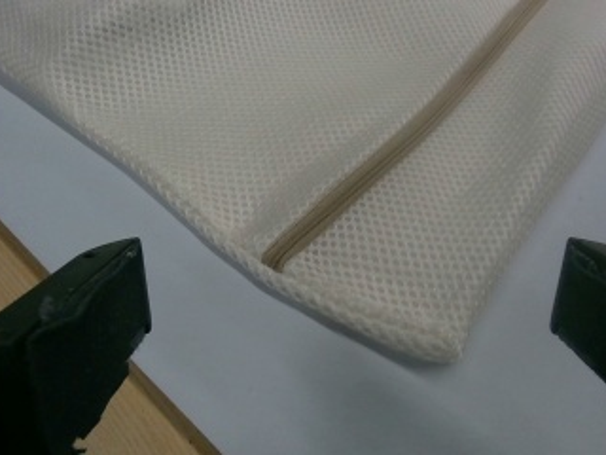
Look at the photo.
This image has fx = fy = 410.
Seen from the camera, the point at (x=158, y=99) lies further off than the point at (x=413, y=387) by about 2.7 inches.
Of the two, the point at (x=565, y=402) and the point at (x=525, y=171), the one nearest the camera is the point at (x=565, y=402).
Between the point at (x=379, y=69) and the point at (x=440, y=192), the one closer to the camera is the point at (x=440, y=192).
Measured in 3D, the distance from the point at (x=565, y=402) to the point at (x=375, y=205) is 3.9 inches.
From the viewpoint of this photo, the point at (x=375, y=205) is 6.9 inches away.
The Euclidean distance from the point at (x=525, y=171) to the point at (x=413, y=387) measures 4.3 inches.
